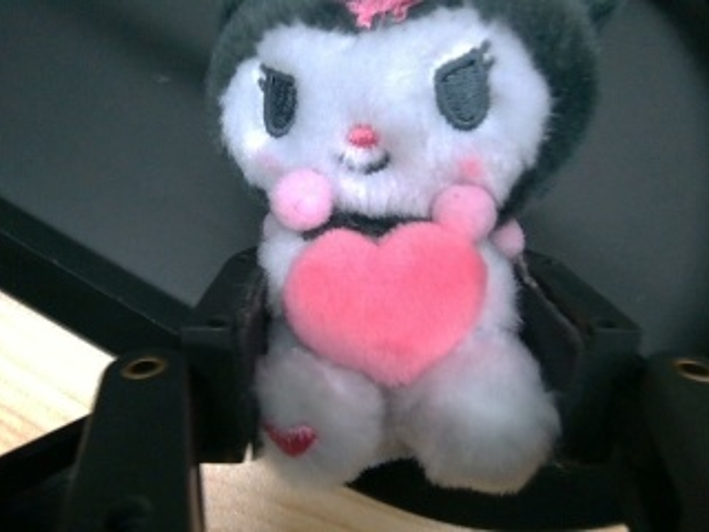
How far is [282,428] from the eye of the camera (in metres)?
0.072

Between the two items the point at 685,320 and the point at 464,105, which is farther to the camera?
the point at 685,320

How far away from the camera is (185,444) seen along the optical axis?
0.173 feet

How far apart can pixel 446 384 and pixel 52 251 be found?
11.1 centimetres

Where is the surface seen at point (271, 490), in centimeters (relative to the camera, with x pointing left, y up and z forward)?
(2.2, -5.9, 12.5)

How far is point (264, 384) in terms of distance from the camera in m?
0.074

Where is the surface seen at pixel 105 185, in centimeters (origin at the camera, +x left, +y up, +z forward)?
(6.5, 2.1, 12.5)

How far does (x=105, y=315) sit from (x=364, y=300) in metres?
0.077

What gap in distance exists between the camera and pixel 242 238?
126 mm

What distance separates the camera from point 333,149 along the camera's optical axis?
7.4 cm

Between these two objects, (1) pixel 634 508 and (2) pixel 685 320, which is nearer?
(1) pixel 634 508

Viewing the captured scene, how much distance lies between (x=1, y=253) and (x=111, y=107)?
45 millimetres

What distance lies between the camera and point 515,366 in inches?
2.75

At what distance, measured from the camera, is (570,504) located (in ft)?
0.344

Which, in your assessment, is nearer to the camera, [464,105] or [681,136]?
[464,105]

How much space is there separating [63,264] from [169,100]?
5.1 cm

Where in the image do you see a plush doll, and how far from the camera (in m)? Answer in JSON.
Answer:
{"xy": [384, 275], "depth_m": 0.066}

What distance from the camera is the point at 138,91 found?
12.5 cm
